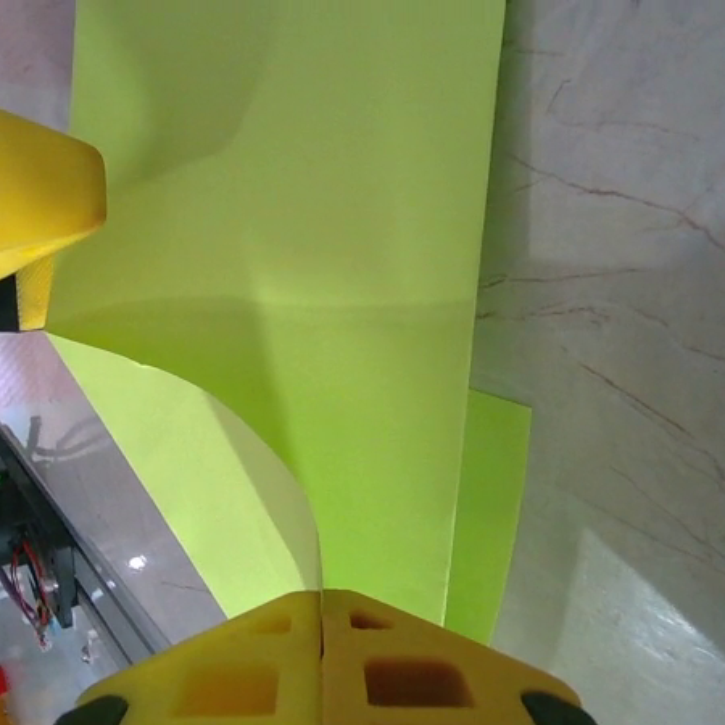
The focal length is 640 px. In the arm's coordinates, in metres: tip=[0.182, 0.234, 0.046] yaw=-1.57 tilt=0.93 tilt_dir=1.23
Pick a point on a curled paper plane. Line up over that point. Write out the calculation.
Curled paper plane: pixel (335, 242)
Going straight down, the gripper lands at: (478, 557)
Error right in the picture ≈ -0.030 m
Error up in the picture ≈ 0.057 m
Picture right, in the arm's axes = (cos(yaw), sin(yaw)) = (cos(-1.57), sin(-1.57)) = (0.001, -1.000)
Picture up, in the arm's axes = (-sin(yaw), cos(yaw)) = (1.000, 0.001)
Move = error right × picture right + error up × picture up = -0.030 × (0.001, -1.000) + 0.057 × (1.000, 0.001) = (0.057, 0.030) m
Goal = tip + move = (0.182, 0.234) + (0.057, 0.030) = (0.239, 0.264) m
Distance to move = √(0.057² + 0.030²) = 0.064 m
Lined up to begin with (within 0.02 m)? 0.064 ≥ 0.02, so no
